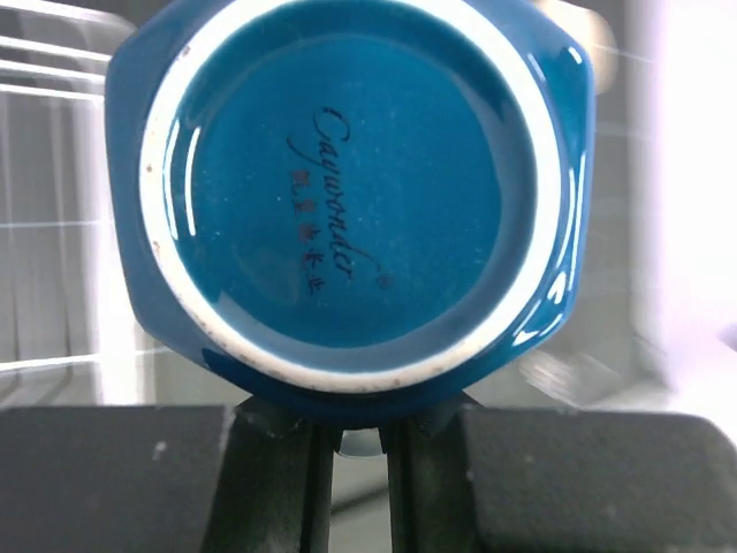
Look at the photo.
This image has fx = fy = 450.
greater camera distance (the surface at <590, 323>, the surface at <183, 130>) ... The surface at <590, 323>
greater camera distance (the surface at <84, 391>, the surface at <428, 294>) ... The surface at <84, 391>
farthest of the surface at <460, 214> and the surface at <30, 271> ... The surface at <30, 271>
